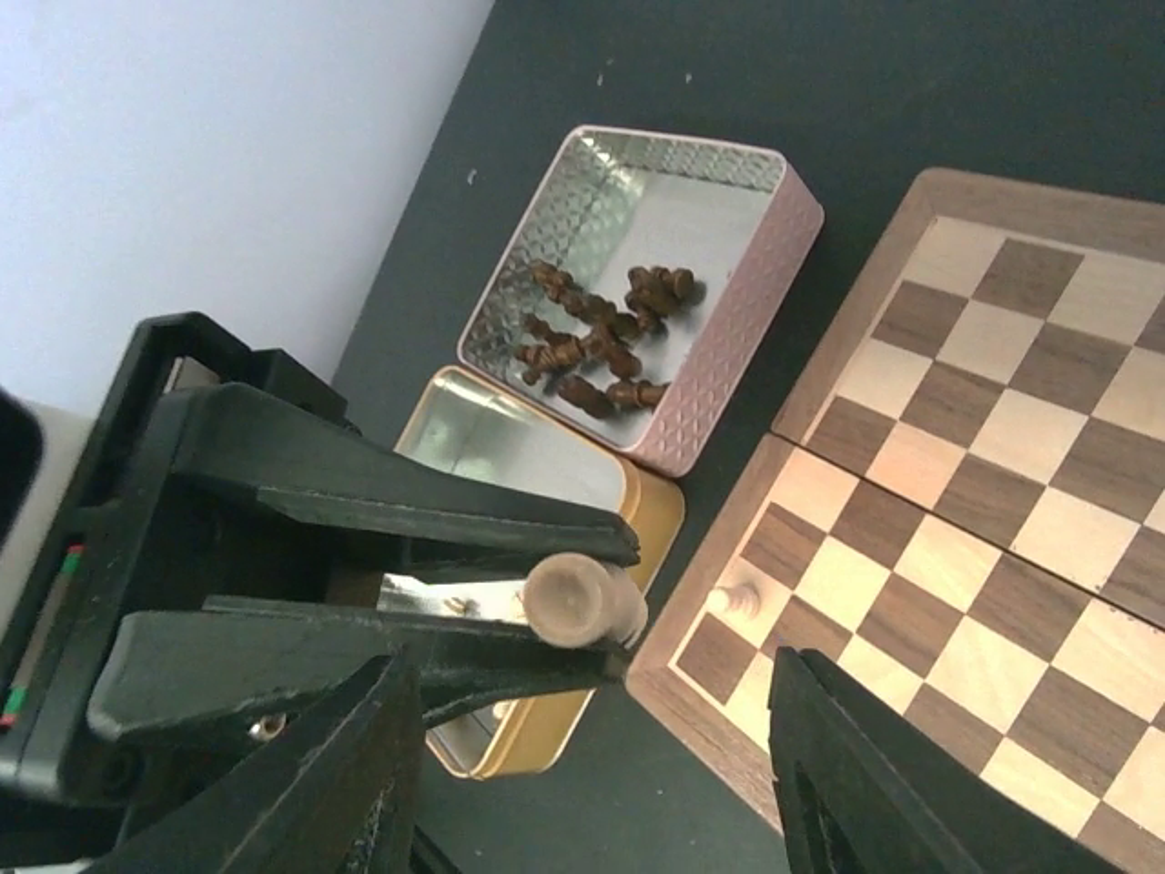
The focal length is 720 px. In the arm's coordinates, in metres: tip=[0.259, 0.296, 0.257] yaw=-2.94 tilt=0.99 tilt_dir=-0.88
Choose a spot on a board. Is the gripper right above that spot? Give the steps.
Board: pixel (943, 523)
Going straight down, the gripper lands at: (944, 707)
Gap right in the picture ~ 0.011 m
Gap up in the picture ~ 0.069 m
Picture right, in the arm's axes = (cos(yaw), sin(yaw)) = (cos(-2.94), sin(-2.94)) = (-0.980, -0.200)
Picture up, in the arm's axes = (-sin(yaw), cos(yaw)) = (0.200, -0.980)
Move = gap right * picture right + gap up * picture up = 0.011 * (-0.980, -0.200) + 0.069 * (0.200, -0.980) = (0.003, -0.070) m
Goal = tip + move = (0.259, 0.296) + (0.003, -0.070) = (0.262, 0.226) m
Length of the move = sqrt(0.003**2 + (-0.070)**2) = 0.070 m
Lined up (within 0.02 m)? 0.070 >= 0.02, so no
